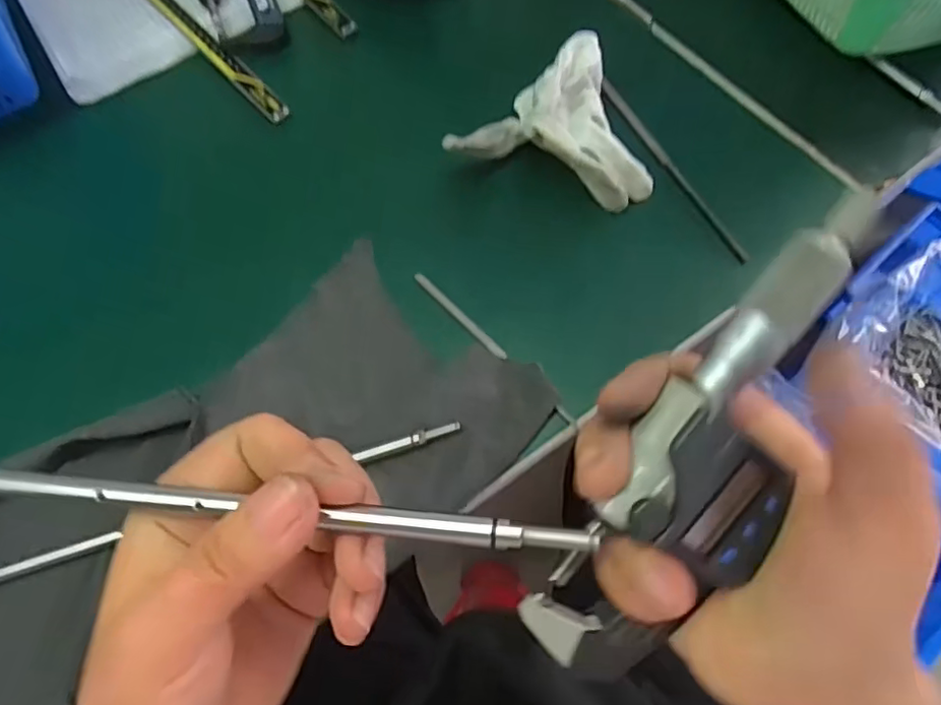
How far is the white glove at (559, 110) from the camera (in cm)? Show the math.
Edge pixels: (445, 150), (596, 32)
Real span ~ 12.5 cm
Span in pixels = sqrt((596 - 445)**2 + (150 - 32)**2) = 192 px
Focal length ~ 600 px
Distance from the camera = focal length * real span / span in pixels = 600 * 12.5 / 192 = 39.1 cm
